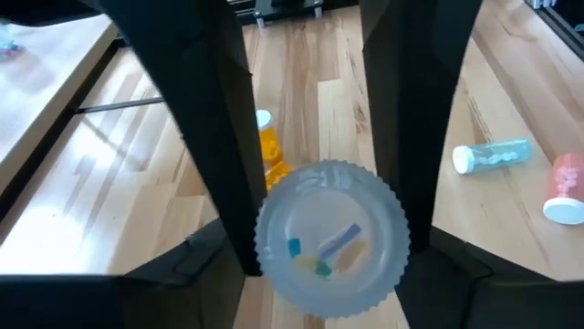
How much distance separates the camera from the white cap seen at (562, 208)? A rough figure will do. 0.24 m
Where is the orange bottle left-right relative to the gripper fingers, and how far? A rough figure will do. 0.03 m to the left
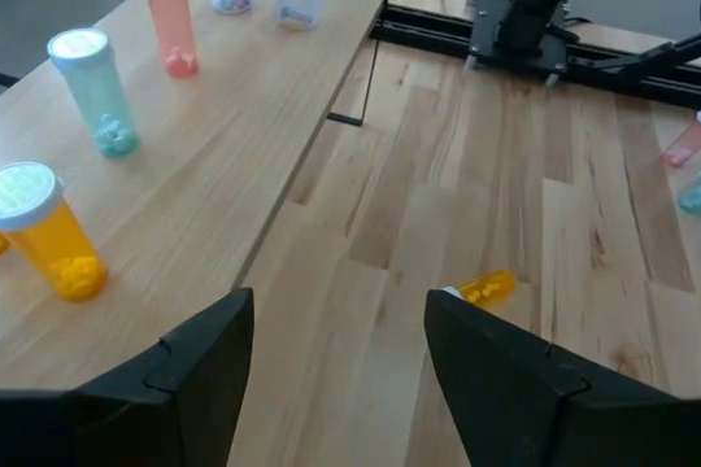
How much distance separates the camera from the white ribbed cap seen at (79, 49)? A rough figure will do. 0.19 m
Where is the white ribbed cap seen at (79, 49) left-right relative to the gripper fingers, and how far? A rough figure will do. 0.12 m to the left
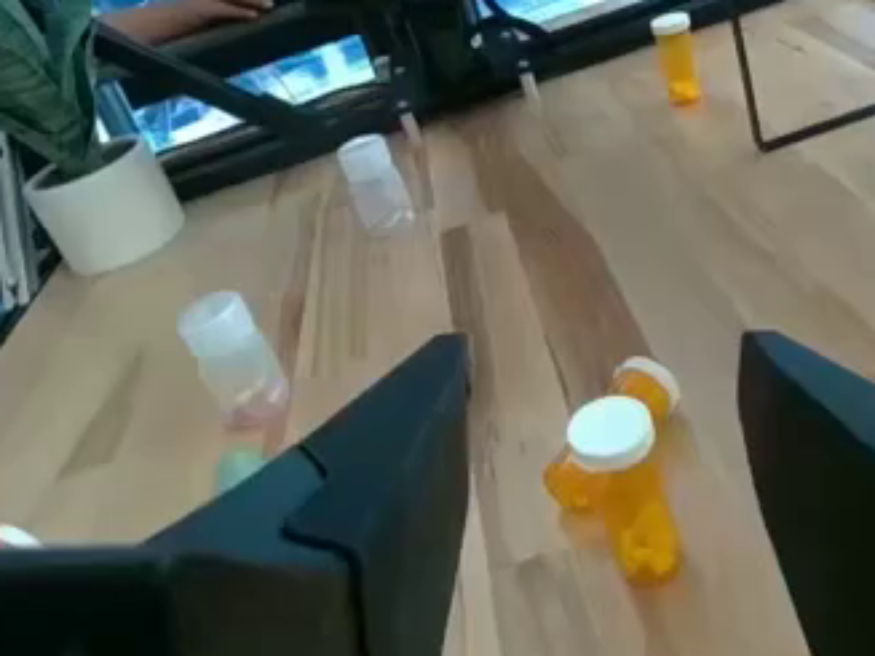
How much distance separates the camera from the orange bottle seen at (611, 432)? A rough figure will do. 0.27 m
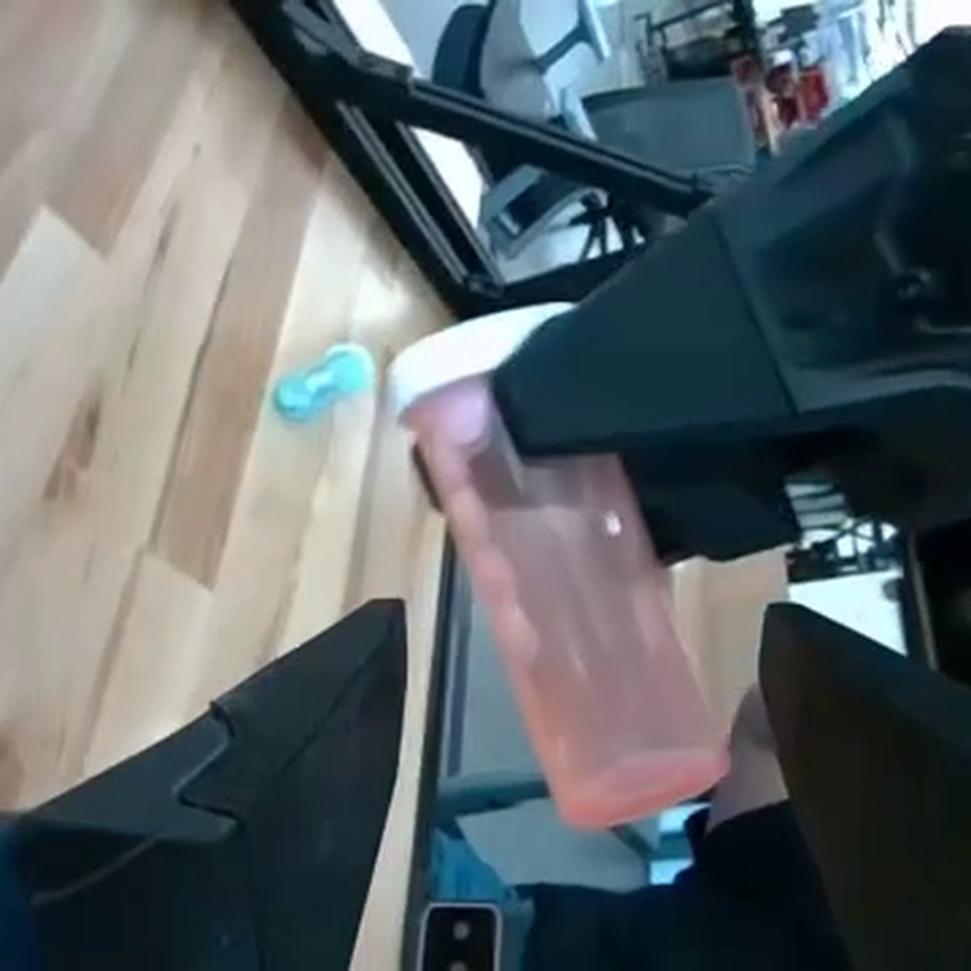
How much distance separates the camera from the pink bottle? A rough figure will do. 0.11 m
